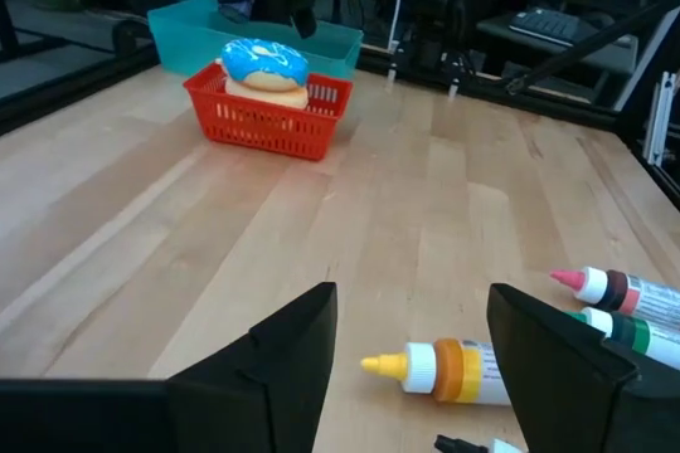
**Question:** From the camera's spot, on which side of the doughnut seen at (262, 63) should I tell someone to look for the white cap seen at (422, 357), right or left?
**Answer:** Right

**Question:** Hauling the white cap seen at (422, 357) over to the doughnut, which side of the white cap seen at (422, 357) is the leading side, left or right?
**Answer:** Left

